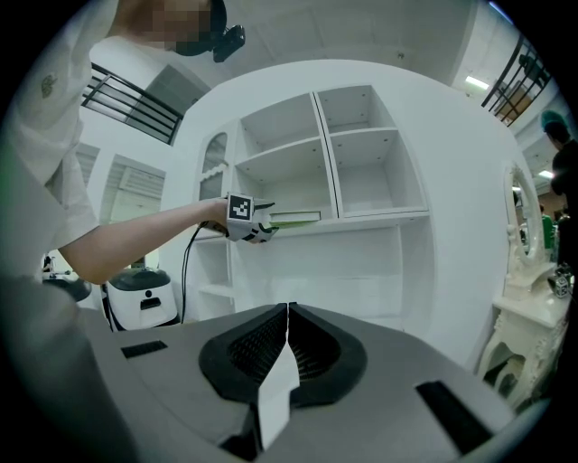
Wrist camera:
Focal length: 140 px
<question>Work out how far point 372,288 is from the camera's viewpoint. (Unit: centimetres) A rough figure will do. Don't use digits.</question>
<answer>fifty-four centimetres</answer>
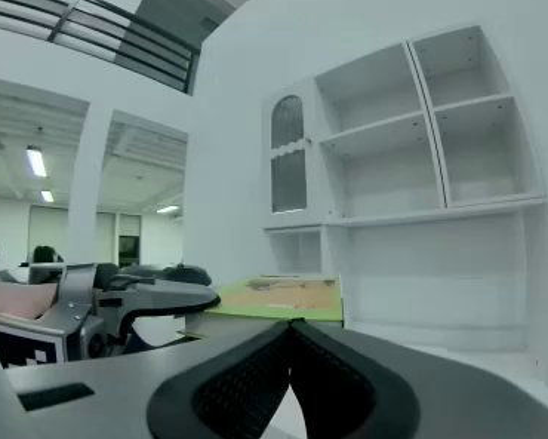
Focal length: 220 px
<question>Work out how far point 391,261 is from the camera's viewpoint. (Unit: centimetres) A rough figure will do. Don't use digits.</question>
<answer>eighty-three centimetres</answer>
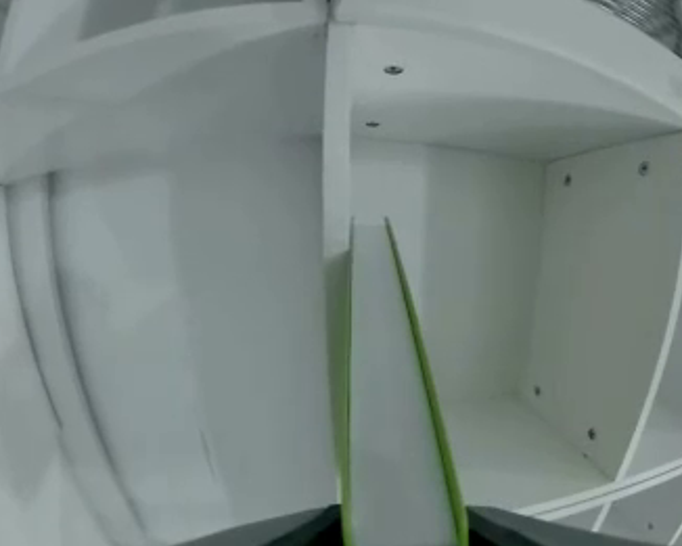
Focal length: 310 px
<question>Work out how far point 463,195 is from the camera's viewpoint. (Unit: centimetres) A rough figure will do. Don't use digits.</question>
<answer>forty-two centimetres</answer>
